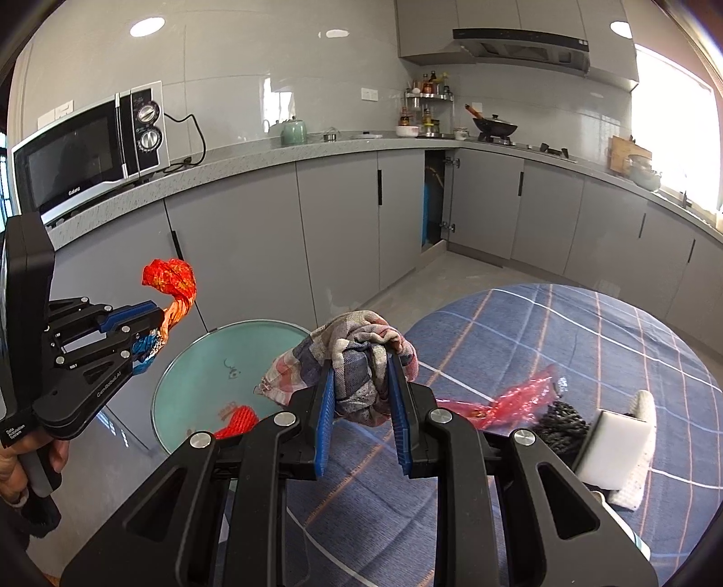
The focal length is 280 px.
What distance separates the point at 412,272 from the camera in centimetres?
165.0

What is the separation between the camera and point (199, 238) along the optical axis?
0.606 metres

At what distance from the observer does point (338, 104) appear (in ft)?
4.594

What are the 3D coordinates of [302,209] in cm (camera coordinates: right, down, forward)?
(-17.0, -26.9, 82.7)

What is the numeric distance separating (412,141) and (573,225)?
3.480 ft

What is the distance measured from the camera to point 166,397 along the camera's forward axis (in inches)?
10.33

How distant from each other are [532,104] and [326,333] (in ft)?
7.585

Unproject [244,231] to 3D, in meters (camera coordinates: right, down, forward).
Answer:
(-0.304, -0.174, 0.701)

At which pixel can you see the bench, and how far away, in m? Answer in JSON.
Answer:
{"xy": [588, 325], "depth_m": 0.290}

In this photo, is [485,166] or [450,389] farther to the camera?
[485,166]

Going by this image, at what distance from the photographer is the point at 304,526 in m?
0.141

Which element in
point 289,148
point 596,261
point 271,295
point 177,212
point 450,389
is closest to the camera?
point 450,389

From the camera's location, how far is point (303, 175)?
30.74 inches

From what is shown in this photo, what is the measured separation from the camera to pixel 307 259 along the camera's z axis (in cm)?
92.5

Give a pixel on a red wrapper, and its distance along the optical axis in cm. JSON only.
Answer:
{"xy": [515, 398], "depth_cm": 18.4}

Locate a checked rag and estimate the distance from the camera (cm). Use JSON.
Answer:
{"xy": [353, 348], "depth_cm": 12.6}

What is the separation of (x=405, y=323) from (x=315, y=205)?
0.691 m

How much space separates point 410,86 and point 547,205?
1.465 m

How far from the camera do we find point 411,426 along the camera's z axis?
7.4 centimetres
